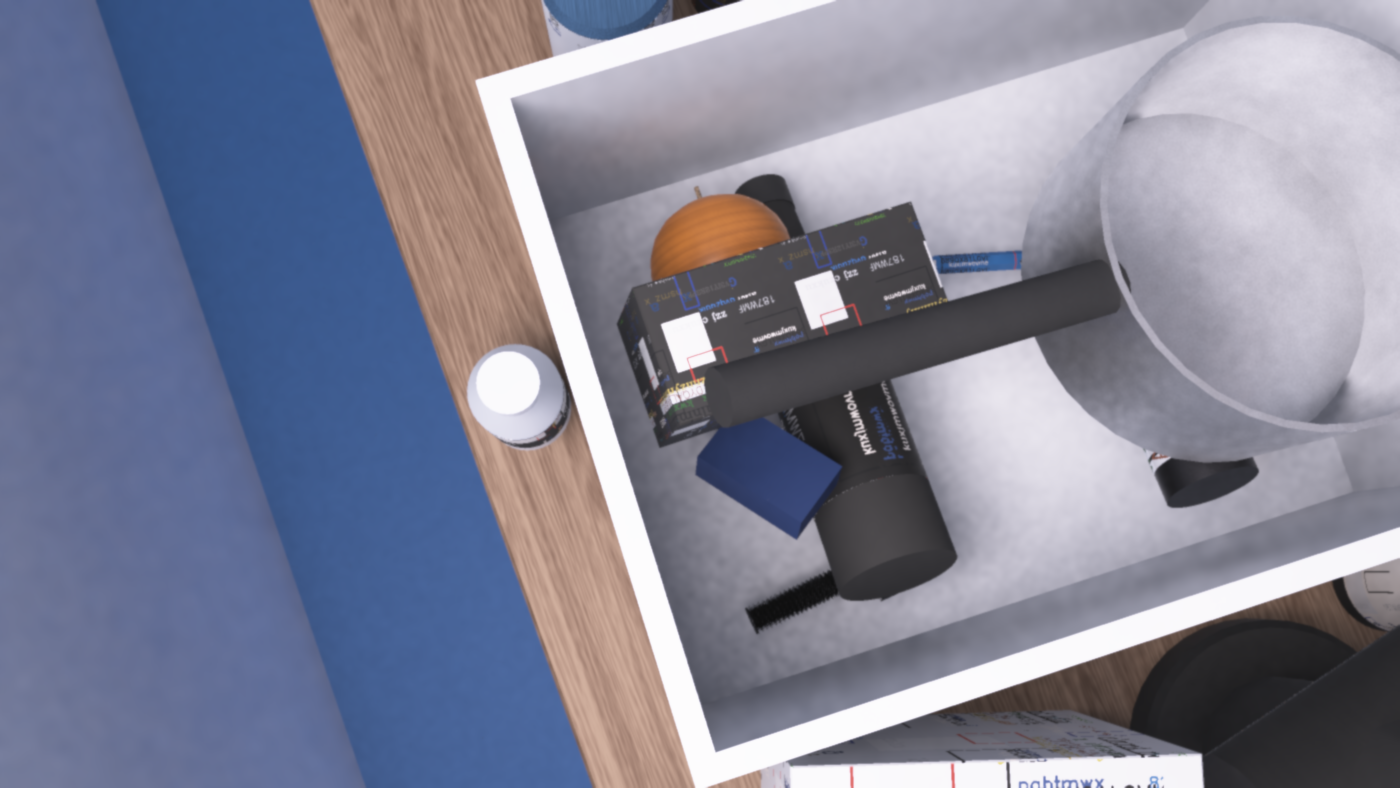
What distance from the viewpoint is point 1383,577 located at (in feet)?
2.502

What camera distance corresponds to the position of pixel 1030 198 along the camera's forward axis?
0.841 meters

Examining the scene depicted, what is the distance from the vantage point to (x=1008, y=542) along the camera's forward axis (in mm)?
817

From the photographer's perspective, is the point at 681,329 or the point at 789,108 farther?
the point at 789,108

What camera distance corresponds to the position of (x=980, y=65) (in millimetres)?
797

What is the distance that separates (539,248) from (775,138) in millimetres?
241

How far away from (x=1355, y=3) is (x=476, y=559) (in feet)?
3.901

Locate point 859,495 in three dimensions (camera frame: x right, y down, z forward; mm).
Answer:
(76, 48, 714)

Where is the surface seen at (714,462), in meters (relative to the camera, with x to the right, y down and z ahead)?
(0.007, 0.032, 0.702)

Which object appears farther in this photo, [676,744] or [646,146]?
[676,744]

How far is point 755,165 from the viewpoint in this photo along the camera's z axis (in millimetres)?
839

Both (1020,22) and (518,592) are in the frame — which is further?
(518,592)

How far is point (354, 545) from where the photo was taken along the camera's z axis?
5.477 ft

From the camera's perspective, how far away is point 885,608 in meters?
0.811

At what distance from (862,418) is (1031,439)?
0.141 metres

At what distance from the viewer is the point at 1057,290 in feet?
1.839

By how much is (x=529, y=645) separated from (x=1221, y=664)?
3.292 ft

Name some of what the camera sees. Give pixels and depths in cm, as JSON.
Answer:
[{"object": "block", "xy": [769, 473], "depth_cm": 70.1}, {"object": "bottle", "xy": [519, 397], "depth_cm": 71.6}]
